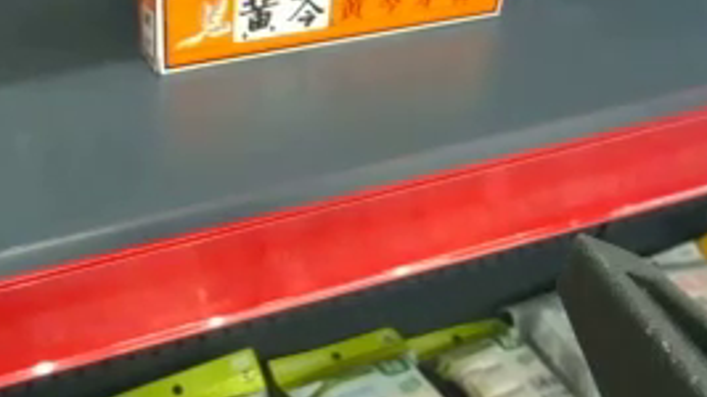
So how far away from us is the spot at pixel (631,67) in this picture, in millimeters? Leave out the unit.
455

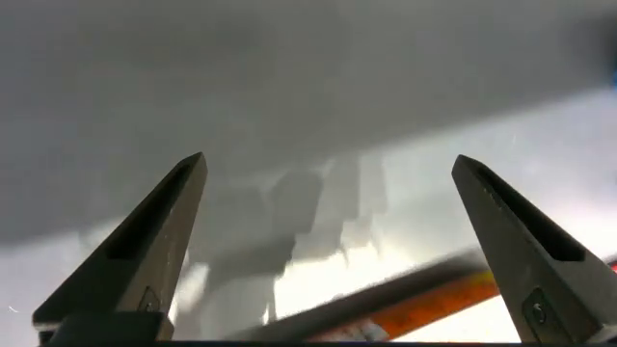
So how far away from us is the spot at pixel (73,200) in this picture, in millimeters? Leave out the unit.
184

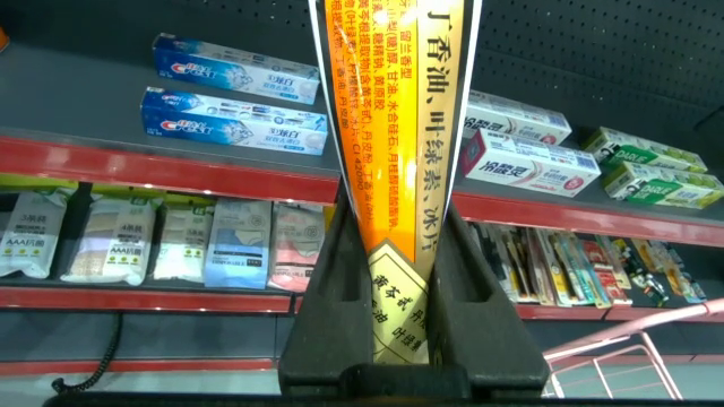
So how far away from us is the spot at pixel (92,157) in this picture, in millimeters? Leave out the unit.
387

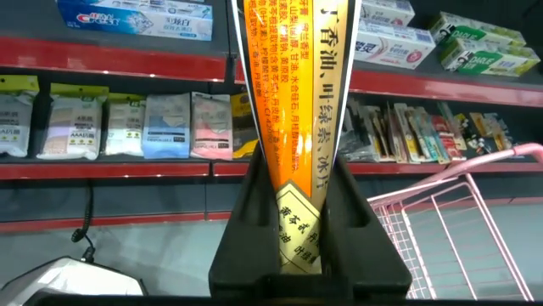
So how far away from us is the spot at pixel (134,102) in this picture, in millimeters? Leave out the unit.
798

